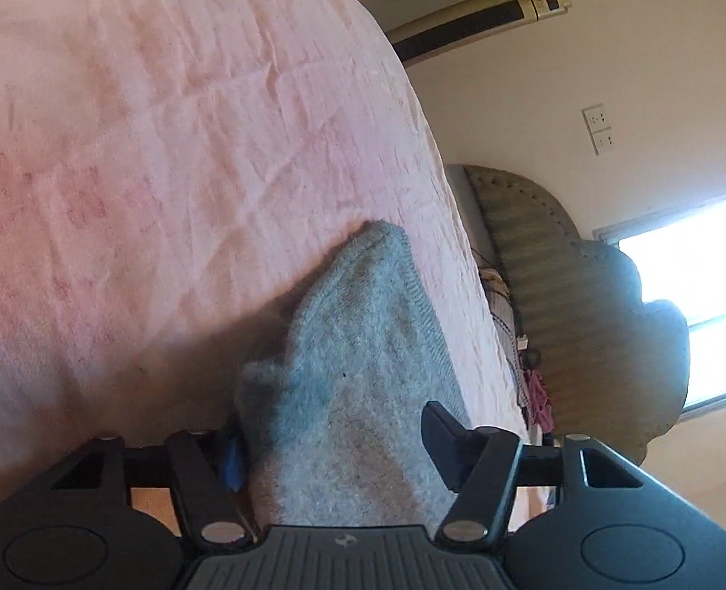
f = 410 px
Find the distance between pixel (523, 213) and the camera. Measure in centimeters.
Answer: Depth: 136 cm.
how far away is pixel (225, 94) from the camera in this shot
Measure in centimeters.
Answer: It's about 18 cm away.
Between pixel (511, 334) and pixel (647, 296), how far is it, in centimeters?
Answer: roughly 73 cm
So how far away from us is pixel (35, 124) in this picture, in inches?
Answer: The camera is 3 in from pixel (35, 124).
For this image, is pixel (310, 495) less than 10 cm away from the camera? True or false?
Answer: false
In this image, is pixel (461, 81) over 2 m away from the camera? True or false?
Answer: false
